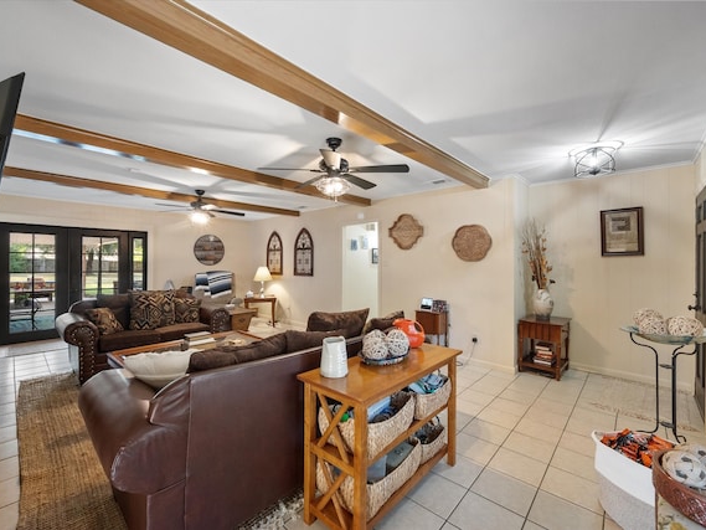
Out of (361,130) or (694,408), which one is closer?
(361,130)

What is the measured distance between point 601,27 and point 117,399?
279 cm

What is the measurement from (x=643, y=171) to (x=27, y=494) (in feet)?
18.3

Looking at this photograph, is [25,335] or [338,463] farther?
[25,335]

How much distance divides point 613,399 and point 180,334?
4732 mm

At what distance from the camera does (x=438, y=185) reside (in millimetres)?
4345

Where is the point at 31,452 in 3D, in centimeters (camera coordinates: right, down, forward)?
(-218, 127, 214)

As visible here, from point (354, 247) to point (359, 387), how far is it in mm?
4882

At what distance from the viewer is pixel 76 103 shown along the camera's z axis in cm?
207

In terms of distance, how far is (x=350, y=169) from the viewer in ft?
8.98

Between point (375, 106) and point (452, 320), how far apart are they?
3.06m

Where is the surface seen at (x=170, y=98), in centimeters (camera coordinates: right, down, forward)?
(-116, -105, 203)

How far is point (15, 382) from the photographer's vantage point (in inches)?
132

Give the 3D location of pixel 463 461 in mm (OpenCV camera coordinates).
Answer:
(727, 1301, 2186)

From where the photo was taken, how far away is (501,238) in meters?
3.90

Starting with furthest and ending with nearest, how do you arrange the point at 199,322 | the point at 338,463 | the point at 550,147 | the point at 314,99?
1. the point at 199,322
2. the point at 550,147
3. the point at 314,99
4. the point at 338,463

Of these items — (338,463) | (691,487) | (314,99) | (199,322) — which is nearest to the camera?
(691,487)

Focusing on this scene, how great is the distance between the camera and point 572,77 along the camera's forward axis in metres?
1.84

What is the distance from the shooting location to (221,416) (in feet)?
4.77

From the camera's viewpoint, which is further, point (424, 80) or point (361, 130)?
point (361, 130)

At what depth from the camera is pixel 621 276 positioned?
365 centimetres

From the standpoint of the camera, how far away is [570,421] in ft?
8.95

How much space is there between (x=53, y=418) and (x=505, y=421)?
3726mm
